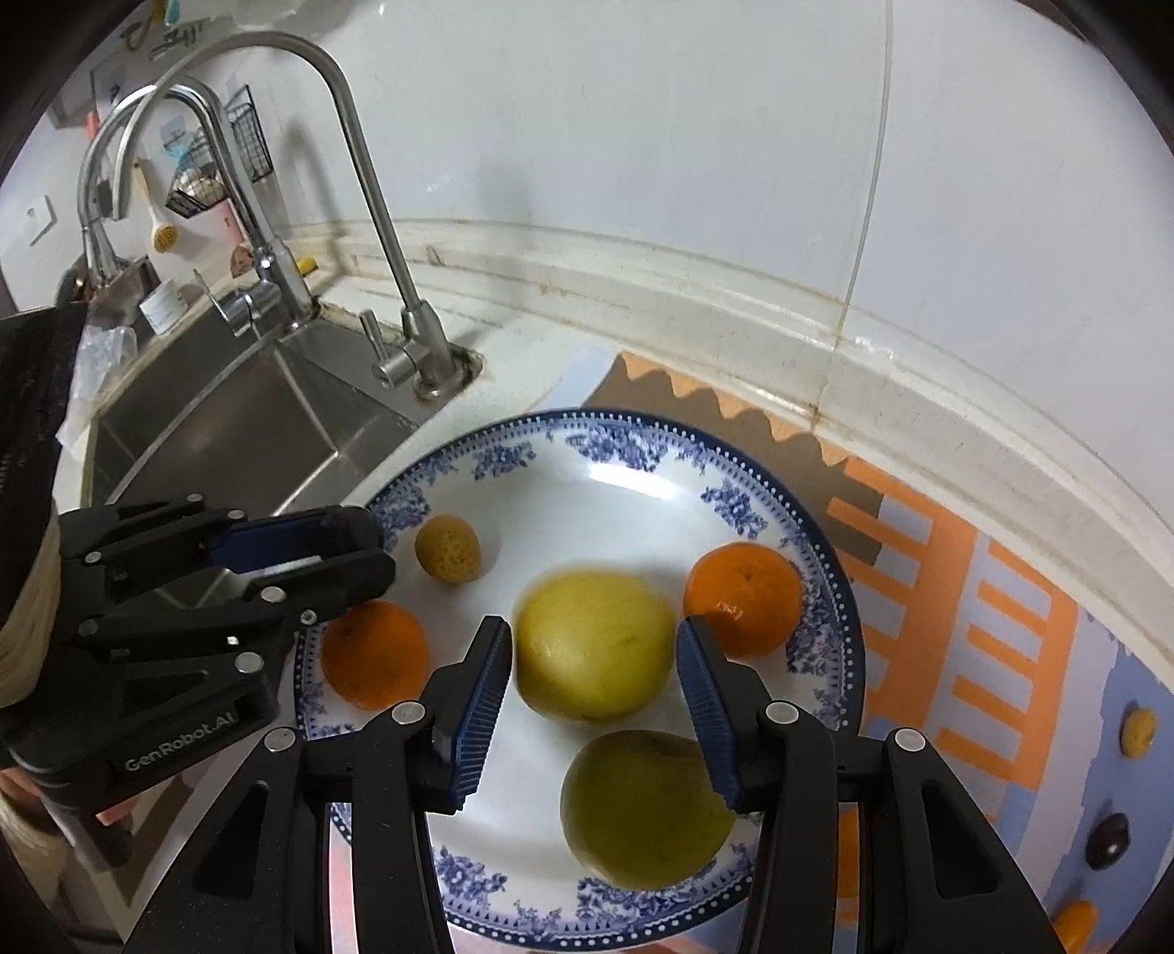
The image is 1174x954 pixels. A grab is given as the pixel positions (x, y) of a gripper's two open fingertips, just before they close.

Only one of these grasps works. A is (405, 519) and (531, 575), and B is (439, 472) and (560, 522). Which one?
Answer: A

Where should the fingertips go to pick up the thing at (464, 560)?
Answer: [[408, 591], [500, 525]]

